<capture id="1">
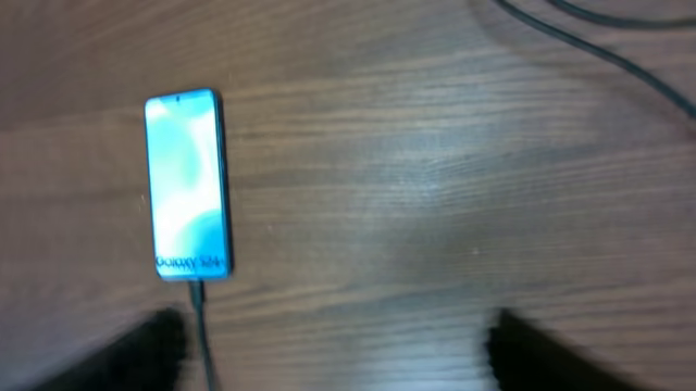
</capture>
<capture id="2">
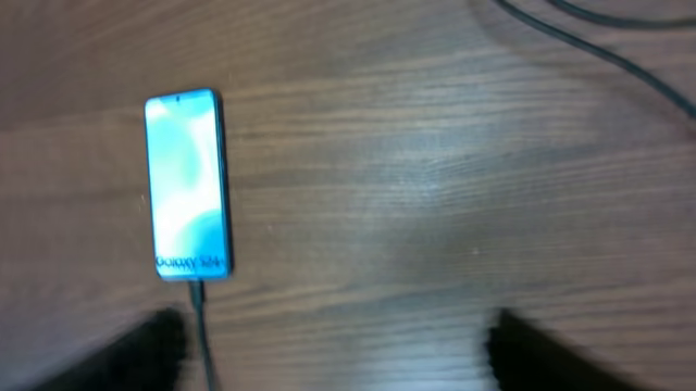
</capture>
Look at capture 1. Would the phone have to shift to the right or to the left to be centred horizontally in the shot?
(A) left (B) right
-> B
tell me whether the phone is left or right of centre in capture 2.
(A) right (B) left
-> B
